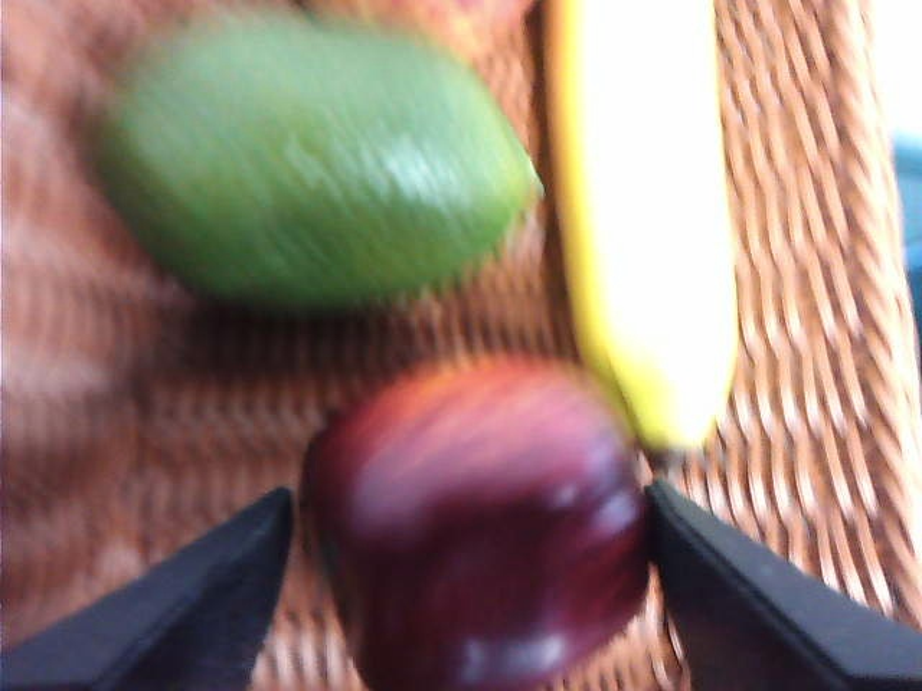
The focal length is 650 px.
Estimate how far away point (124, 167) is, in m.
0.110
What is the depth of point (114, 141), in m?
0.110
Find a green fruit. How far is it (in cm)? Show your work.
Location: (311, 173)
Endpoints: (100, 145), (539, 183)
Apparent size = √((539 − 100)² + (183 − 145)²) = 441 px
Real size ≈ 8.3 cm
Distance from the camera = focal length × real size ÷ apparent size = 650 × 8.3 ÷ 441 = 12.2 cm
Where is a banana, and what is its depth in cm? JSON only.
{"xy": [640, 218], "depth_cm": 14.8}
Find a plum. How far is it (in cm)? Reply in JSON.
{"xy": [476, 533], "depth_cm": 9.9}
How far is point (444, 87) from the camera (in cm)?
12.1
